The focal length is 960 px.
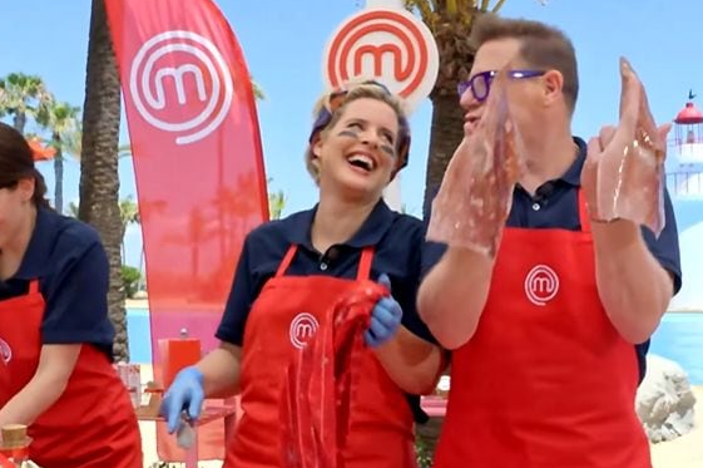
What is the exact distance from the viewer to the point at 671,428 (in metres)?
8.94

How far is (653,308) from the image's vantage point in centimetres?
157

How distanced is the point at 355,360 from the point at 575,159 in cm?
61

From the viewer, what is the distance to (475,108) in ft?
5.80

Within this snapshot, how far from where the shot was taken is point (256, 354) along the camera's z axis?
1.94m

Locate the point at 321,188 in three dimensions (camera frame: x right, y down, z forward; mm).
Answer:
(-64, -95, 2042)

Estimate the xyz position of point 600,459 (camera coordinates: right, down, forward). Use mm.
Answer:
(439, 397, 1695)

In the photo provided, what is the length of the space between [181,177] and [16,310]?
2.96 metres

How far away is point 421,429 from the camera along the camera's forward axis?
19.1 feet

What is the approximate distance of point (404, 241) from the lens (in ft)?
6.36

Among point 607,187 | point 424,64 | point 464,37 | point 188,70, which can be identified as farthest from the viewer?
point 464,37

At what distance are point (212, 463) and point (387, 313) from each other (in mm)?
7144

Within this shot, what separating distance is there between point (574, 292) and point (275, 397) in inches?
24.3

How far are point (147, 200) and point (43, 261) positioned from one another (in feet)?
9.85

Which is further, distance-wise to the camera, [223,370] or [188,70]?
[188,70]

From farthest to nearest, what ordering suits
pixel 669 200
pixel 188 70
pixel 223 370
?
pixel 188 70 > pixel 223 370 > pixel 669 200

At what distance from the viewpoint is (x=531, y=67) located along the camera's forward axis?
1749mm

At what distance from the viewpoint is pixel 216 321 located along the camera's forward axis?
5.18m

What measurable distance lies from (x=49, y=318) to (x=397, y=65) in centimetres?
186

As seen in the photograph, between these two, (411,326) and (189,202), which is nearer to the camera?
(411,326)

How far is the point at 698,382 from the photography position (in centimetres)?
1503

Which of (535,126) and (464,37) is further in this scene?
(464,37)

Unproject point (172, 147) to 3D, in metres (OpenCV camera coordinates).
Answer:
(-0.93, -0.45, 5.01)
